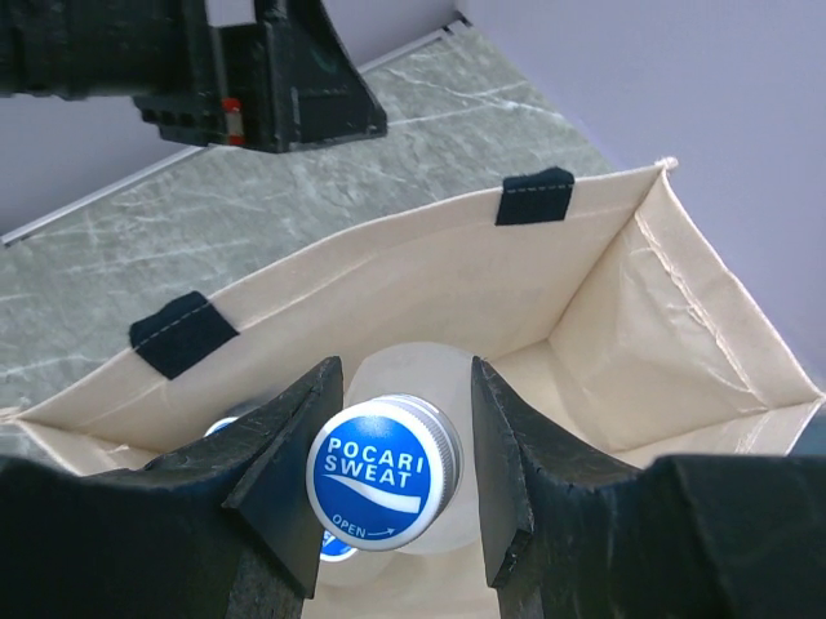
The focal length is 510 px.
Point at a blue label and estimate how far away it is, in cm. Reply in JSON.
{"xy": [371, 470], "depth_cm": 9.8}
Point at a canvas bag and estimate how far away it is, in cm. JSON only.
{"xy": [607, 310], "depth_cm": 34.2}
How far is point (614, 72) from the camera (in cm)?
52.5
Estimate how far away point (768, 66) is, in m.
0.398
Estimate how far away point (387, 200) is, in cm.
55.7
